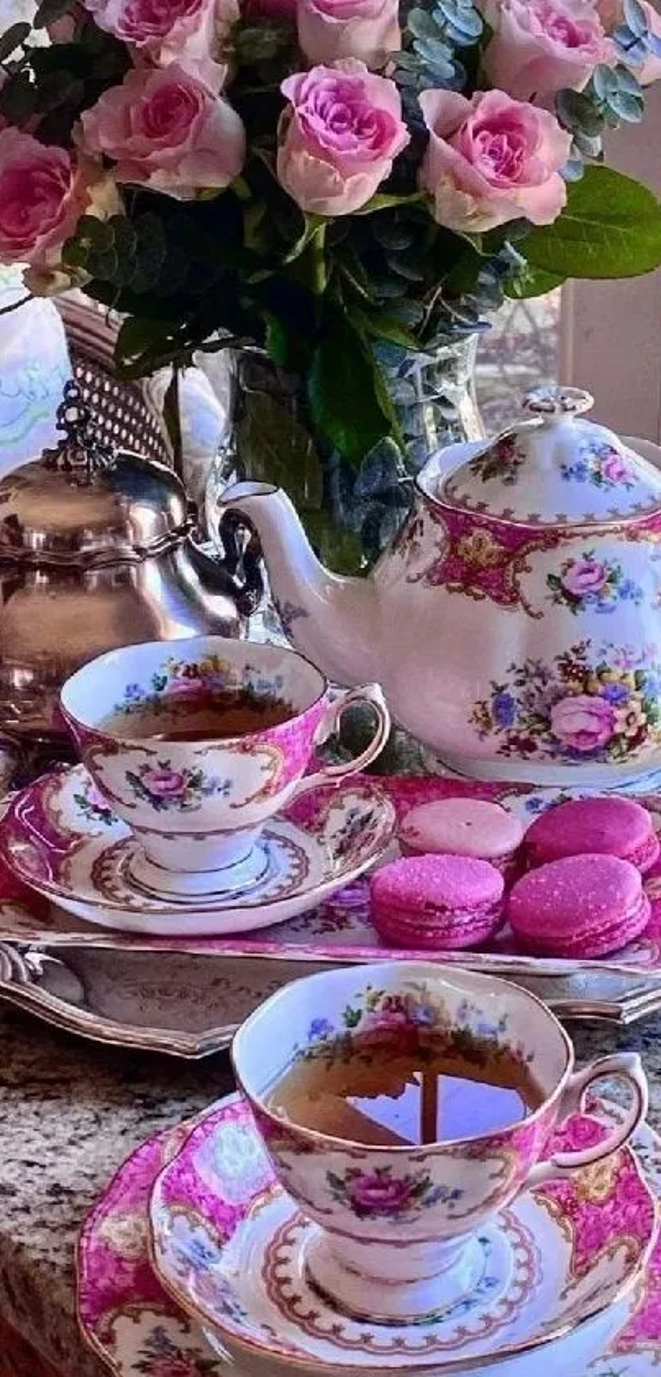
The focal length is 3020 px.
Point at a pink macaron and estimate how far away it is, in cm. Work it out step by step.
Position in the image: (579, 906)
Endpoints: (509, 916), (647, 898)
Apparent size = √((647 - 509)² + (916 - 898)²) = 139 px
True size ≈ 4.5 cm
Depth = focal length × true size / apparent size = 3020 × 4.5 / 139 = 97.8 cm
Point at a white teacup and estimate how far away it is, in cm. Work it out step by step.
Position in the image: (415, 1185)
Endpoints: (350, 1310), (468, 972)
Apparent size = √((468 - 350)² + (1310 - 972)²) = 358 px
True size ≈ 10.1 cm
Depth = focal length × true size / apparent size = 3020 × 10.1 / 358 = 85.2 cm
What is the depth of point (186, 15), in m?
1.066
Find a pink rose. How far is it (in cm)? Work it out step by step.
Position in the image: (166, 132)
Endpoints: (86, 110), (243, 156)
Apparent size = √((243 - 86)² + (156 - 110)²) = 164 px
True size ≈ 5.9 cm
Depth = focal length × true size / apparent size = 3020 × 5.9 / 164 = 108.6 cm
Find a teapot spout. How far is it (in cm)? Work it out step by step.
Position in the image: (305, 585)
Endpoints: (235, 483), (371, 680)
Apparent size = √((371 - 235)² + (680 - 483)²) = 239 px
True size ≈ 9.0 cm
Depth = focal length × true size / apparent size = 3020 × 9.0 / 239 = 113.7 cm
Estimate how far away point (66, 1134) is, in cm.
95.2
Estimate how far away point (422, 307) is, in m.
1.143
